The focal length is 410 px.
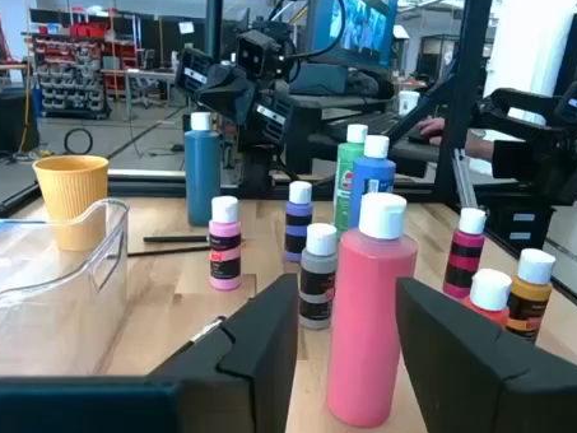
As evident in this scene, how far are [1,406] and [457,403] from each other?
0.066m

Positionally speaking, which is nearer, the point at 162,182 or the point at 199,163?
the point at 199,163

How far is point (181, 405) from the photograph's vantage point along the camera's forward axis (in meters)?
0.036

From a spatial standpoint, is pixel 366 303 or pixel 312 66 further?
pixel 312 66

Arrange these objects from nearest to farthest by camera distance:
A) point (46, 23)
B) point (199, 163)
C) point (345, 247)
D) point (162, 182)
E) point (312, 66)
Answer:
point (345, 247)
point (199, 163)
point (162, 182)
point (312, 66)
point (46, 23)

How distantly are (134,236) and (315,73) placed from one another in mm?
692

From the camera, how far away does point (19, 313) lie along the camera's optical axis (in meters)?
0.288

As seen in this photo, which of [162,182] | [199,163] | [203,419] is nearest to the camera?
[203,419]

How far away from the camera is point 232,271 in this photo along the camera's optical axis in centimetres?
45.9

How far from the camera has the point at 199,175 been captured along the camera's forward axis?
0.570 meters

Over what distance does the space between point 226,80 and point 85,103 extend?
4.275 m

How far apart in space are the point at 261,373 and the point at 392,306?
0.212 meters

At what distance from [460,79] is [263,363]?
749 millimetres

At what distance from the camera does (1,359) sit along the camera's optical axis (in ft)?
0.888

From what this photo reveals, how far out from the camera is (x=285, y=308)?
0.278 feet

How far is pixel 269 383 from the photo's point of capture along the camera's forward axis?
0.230 ft

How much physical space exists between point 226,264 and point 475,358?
1.318ft

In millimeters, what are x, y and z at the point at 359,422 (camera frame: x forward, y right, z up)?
(295, 52, -150)

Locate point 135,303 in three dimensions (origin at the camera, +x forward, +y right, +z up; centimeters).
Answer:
(42.9, -15.6, -8.9)

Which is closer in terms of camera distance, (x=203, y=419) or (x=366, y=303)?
(x=203, y=419)

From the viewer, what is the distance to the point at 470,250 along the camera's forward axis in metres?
0.316

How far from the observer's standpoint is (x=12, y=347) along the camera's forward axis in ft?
0.913

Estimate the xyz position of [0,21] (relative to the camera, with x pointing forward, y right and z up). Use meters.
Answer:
(4.036, -2.721, 1.852)
